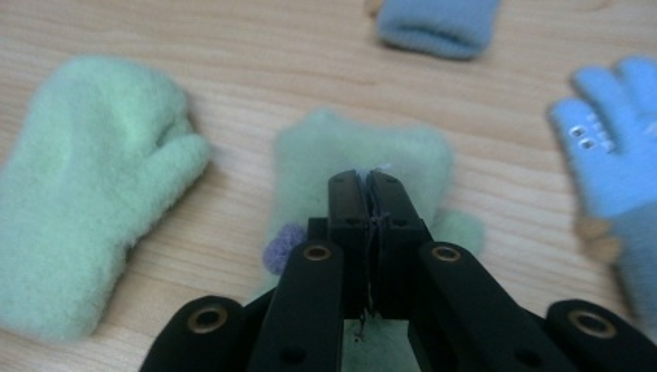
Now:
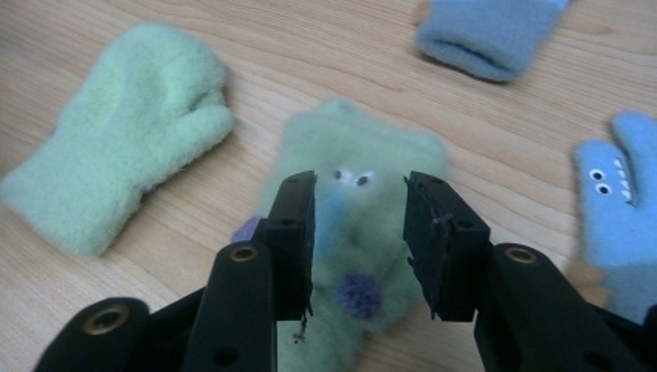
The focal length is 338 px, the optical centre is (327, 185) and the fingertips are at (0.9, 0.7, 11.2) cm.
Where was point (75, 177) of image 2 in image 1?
[37, 251]
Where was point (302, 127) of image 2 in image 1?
[295, 142]
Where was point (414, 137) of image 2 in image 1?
[406, 130]
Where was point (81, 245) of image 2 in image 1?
[66, 329]
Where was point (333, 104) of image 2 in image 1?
[320, 114]
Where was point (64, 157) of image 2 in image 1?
[17, 230]
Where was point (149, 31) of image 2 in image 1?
[87, 66]
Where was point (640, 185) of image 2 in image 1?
[616, 133]
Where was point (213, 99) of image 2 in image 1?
[180, 129]
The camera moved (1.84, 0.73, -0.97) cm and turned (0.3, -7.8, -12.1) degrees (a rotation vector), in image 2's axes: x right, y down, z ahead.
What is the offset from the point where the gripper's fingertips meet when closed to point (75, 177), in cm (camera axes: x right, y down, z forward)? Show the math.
Match in image 1: (37, 251)
Lens distortion: small
Corrected for the turn = (37, 251) rotated by (-0.3, 7.8, 12.1) degrees = (102, 195)
Shift in x = 102 - 75 = 27 px
Pixels from centre = 102 - 327 = -225 px
Depth = (focal length × move right - pixels from centre × move ahead) / shift = (338 × 1.84 - (-225) × (-0.97)) / 27 = (621.92 - 218.25) / 27 = 403.67 / 27 = 15.0 cm
Right of the camera = (x - centre x) × depth / focal length = (75 - 327) × 15.0 / 338 = -11.2 cm
Down from the camera = (y - centre y) × depth / focal length = (177 - 185) × 15.0 / 338 = -0.4 cm
Offset = (right, down, depth) - fingertips = (-11.2, -0.4, 15.0) - (0.9, 0.7, 11.2) = (-12.1, -1.1, 3.8) cm
Between the fingers? no
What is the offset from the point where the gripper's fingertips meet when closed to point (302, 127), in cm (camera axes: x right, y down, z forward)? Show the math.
Match in image 1: (295, 142)
Lens distortion: small
Corrected for the turn = (295, 142) rotated by (-0.3, 7.8, 12.1) degrees = (350, 143)
Shift in x = 350 - 302 = 48 px
Pixels from centre = 350 - 327 = 23 px
Depth = (focal length × move right - pixels from centre × move ahead) / shift = (338 × 1.84 - 23 × (-0.97)) / 48 = (621.92 - (-22.31)) / 48 = 644.23 / 48 = 13.4 cm
Right of the camera = (x - centre x) × depth / focal length = (302 - 327) × 13.4 / 338 = -1.0 cm
Down from the camera = (y - centre y) × depth / focal length = (127 - 185) × 13.4 / 338 = -2.3 cm
Offset = (right, down, depth) - fingertips = (-1.0, -2.3, 13.4) - (0.9, 0.7, 11.2) = (-1.9, -3.0, 2.2) cm
Between the fingers? no
